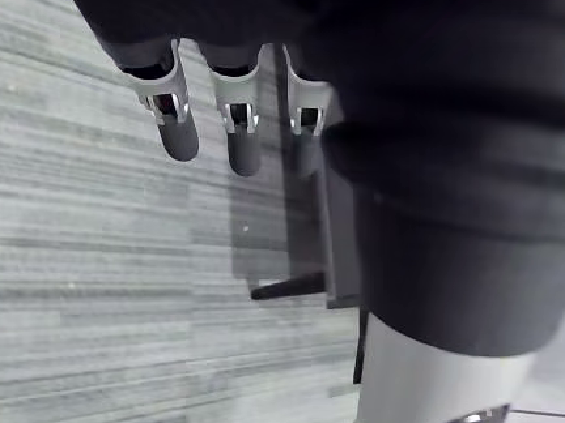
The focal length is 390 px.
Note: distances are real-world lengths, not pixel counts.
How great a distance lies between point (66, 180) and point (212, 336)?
0.357 metres

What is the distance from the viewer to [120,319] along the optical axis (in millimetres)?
654

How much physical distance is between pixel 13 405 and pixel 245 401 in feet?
1.186

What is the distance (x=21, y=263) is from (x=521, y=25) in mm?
681

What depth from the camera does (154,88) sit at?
0.128 m

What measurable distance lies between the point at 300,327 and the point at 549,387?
0.508m

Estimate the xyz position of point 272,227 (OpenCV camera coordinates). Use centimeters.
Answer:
(-2.2, 3.8, 88.8)

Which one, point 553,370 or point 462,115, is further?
point 553,370

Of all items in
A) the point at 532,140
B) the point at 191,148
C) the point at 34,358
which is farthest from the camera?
the point at 34,358

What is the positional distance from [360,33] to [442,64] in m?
0.011

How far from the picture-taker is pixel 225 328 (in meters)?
0.762

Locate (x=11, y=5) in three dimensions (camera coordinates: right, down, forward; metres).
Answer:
(-0.422, -0.321, 0.672)

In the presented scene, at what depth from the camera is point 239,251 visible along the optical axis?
2.695 ft

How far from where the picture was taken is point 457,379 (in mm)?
55

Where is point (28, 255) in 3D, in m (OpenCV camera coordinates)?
(-0.359, 0.063, 0.599)

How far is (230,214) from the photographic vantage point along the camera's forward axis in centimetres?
82.8

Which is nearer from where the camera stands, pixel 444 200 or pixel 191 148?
pixel 444 200

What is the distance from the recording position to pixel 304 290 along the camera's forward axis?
68.9 cm

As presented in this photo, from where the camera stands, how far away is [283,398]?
79.9cm

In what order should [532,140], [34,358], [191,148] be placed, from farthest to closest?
[34,358], [191,148], [532,140]

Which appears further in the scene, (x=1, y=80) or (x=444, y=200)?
(x=1, y=80)

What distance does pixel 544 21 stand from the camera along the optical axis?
40mm

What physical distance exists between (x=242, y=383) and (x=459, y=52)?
31.41 inches
